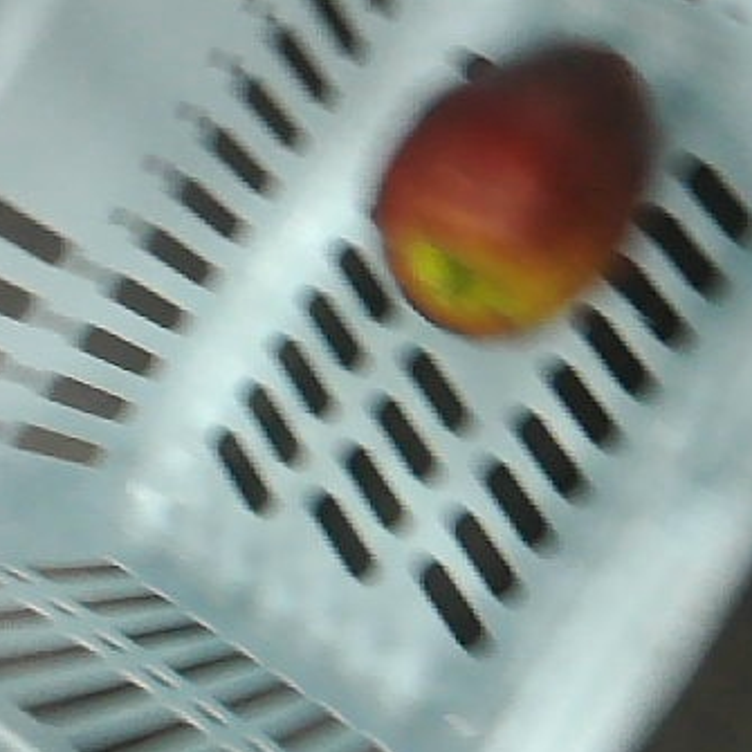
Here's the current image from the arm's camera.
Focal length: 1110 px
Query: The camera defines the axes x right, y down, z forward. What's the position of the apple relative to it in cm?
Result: (3.7, -6.9, 29.6)
